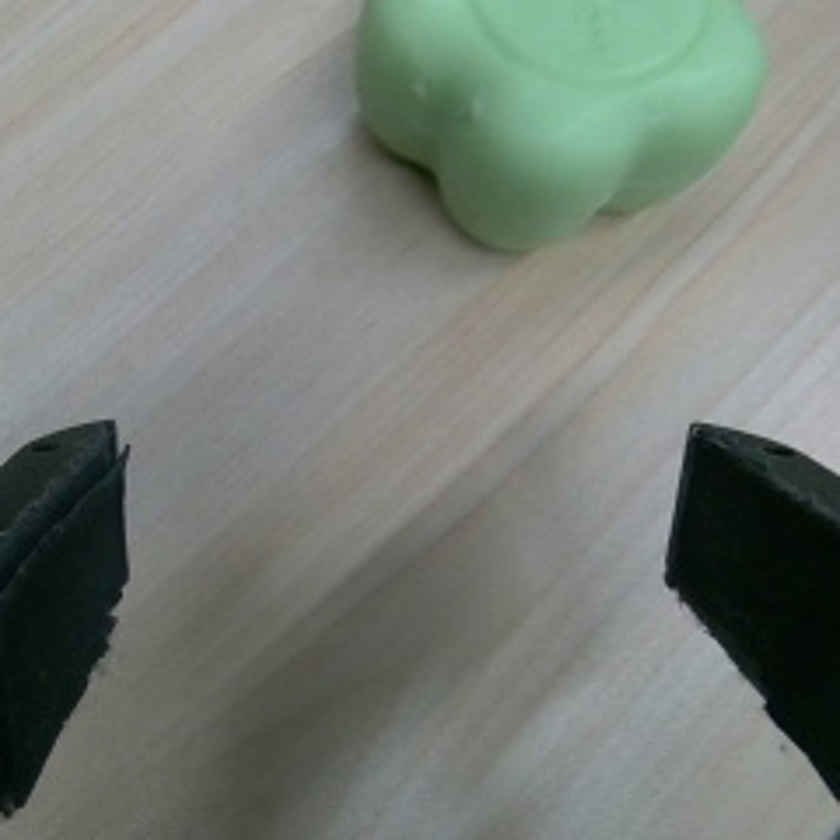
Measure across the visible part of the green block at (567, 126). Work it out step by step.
Real span ≈ 6.0 cm
Edge pixels: (369, 126), (743, 126)
Apparent span = 743 - 369 = 374 px
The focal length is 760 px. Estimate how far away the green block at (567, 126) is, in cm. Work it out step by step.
Distance = focal length × real span / apparent span = 760 × 6.0 / 374 = 12.2 cm
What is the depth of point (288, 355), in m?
0.139
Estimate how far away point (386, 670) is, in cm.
12.9
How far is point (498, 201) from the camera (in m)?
0.122
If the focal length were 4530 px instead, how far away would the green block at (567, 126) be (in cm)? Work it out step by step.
Distance = focal length × real span / apparent span = 4530 × 6.0 / 374 = 72.7 cm
